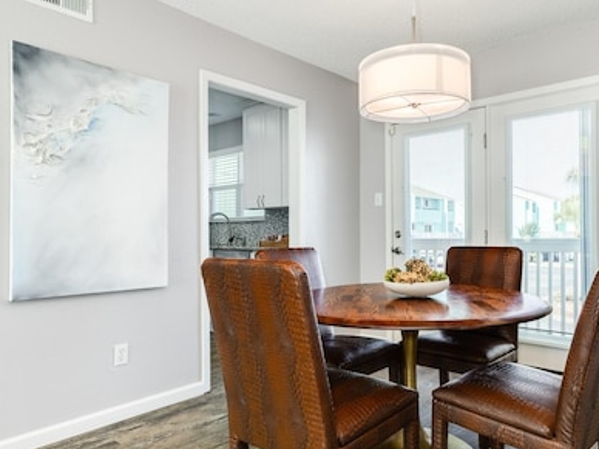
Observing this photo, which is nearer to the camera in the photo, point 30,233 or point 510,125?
point 30,233

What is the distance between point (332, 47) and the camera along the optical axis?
3.54 metres

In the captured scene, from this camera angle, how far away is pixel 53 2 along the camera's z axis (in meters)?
2.54

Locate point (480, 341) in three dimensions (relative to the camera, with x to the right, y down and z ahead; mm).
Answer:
(878, 567, 2211)

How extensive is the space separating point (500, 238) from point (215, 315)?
2.54 metres

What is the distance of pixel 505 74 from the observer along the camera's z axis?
3386 mm

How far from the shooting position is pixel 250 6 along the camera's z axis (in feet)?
9.79

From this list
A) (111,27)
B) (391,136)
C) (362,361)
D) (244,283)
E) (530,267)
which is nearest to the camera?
(244,283)

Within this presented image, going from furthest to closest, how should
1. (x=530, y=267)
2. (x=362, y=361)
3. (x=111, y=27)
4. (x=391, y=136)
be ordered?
(x=391, y=136) > (x=530, y=267) > (x=111, y=27) > (x=362, y=361)

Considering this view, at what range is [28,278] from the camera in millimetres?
2382

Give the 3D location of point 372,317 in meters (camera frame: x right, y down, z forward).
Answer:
(0.25, 0.31, 1.57)

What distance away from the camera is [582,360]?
1.26 meters

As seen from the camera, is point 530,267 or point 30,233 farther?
point 530,267

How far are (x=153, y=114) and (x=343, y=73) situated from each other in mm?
1849

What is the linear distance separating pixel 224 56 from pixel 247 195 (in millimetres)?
1847

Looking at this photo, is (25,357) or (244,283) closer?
(244,283)

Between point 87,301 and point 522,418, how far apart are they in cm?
218

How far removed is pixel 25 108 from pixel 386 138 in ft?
9.06

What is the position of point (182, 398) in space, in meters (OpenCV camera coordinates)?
(-0.70, 1.08, 3.02)

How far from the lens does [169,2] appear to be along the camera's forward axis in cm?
296

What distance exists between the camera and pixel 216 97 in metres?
4.89

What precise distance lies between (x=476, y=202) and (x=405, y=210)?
0.70m

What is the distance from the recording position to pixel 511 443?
142cm
